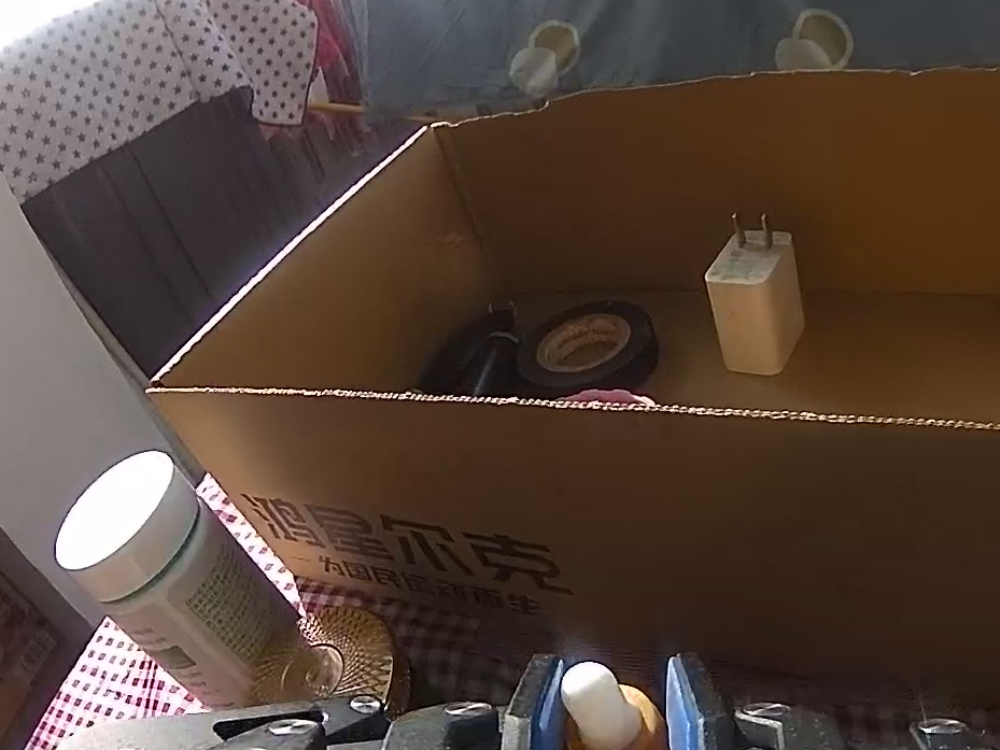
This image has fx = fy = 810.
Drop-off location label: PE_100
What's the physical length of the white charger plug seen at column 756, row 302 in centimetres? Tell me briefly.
Roughly 6.0 centimetres at its longest.
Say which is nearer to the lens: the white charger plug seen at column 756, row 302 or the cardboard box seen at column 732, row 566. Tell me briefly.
Closer: the cardboard box
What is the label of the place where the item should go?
The item should go to PE_100.
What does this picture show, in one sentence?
An open cardboard box with a white charger plug and a roll of black tape inside sits on a checkered cloth, with a white-capped bottle beside it and my gripper in front.
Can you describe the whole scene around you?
My gripper is at the bottom of the view, with a white-tipped, orange-based object between its blue-padded jaws. In front of it is an open cardboard box with Chinese lettering, holding a white charger plug and a roll of black tape among other things. A white-capped bottle and a round amber-coloured item stand on a red and white checkered cloth outside the box, and patterned fabrics are visible behind.
